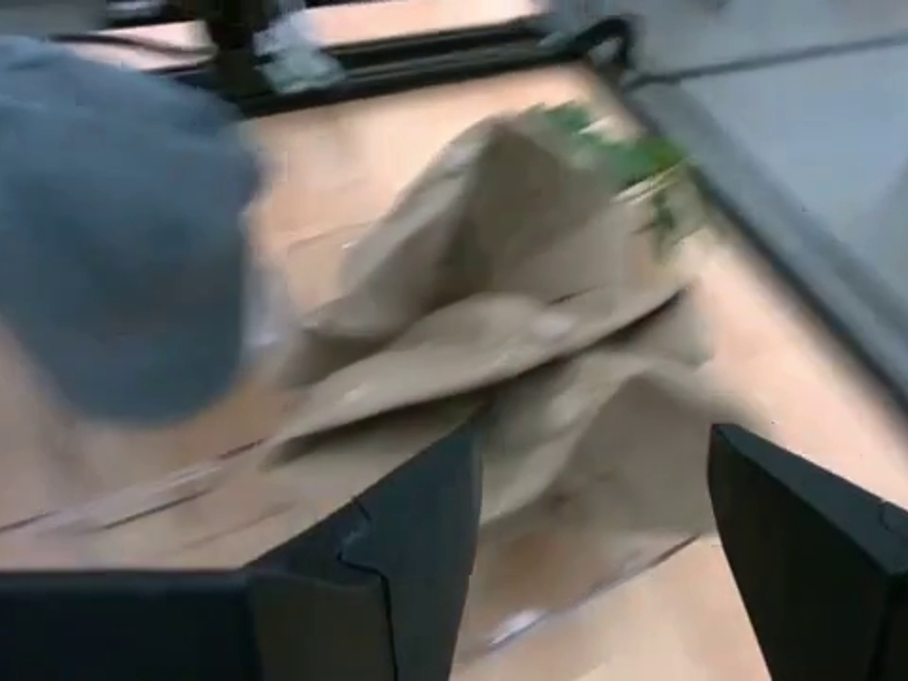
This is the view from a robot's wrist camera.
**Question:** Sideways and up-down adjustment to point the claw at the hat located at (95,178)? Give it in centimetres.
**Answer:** 21.2 centimetres to the left, then 3.0 centimetres up.

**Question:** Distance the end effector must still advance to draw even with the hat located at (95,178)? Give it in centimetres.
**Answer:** 18.9 centimetres.

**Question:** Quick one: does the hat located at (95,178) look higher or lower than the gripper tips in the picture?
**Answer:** Higher.

